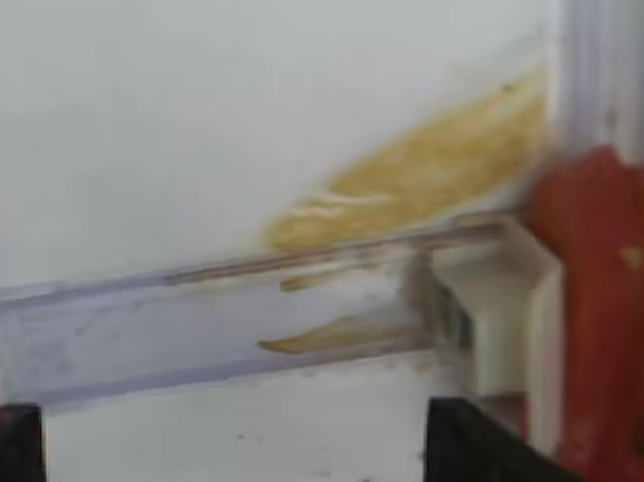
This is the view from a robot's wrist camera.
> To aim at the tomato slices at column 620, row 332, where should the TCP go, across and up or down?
76 mm to the right and 3 mm up in the gripper's frame.
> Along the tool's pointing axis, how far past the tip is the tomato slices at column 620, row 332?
Still 37 mm.
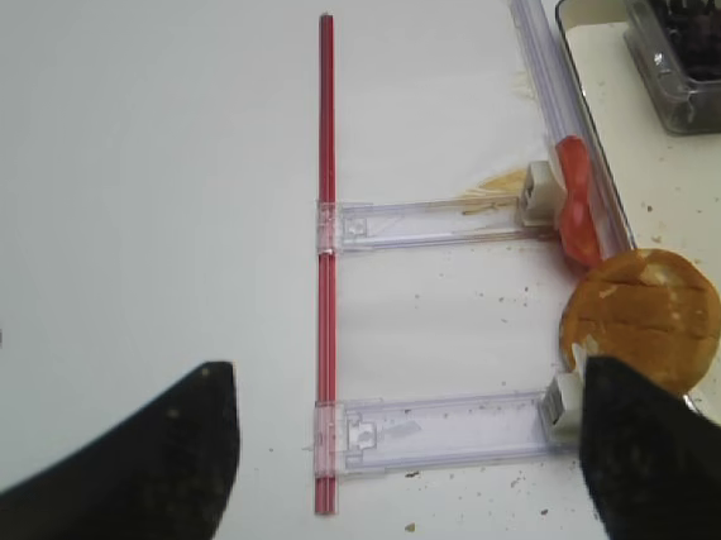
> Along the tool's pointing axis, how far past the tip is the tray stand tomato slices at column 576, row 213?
Still 238 mm.
